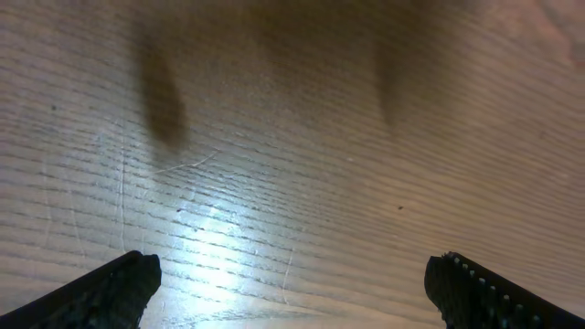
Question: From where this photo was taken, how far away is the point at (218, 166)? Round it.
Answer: It's about 14 cm away.

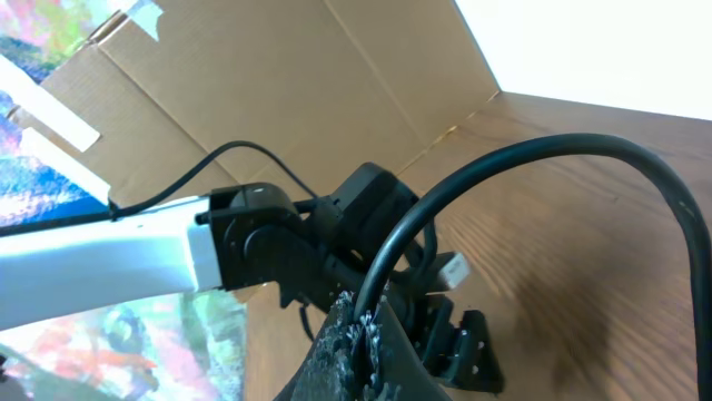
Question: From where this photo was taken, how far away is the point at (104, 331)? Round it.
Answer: It's about 86 cm away.

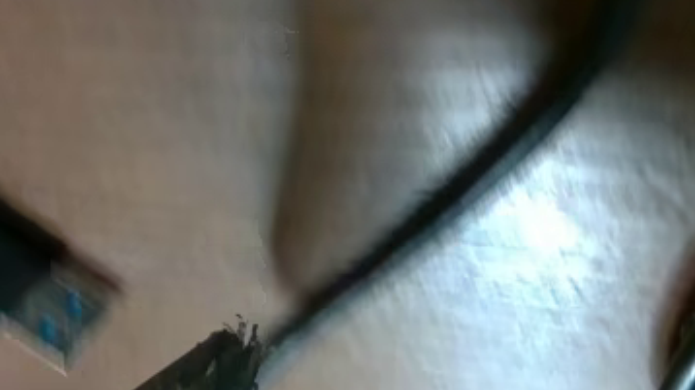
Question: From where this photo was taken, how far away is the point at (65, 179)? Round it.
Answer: It's about 11 cm away.

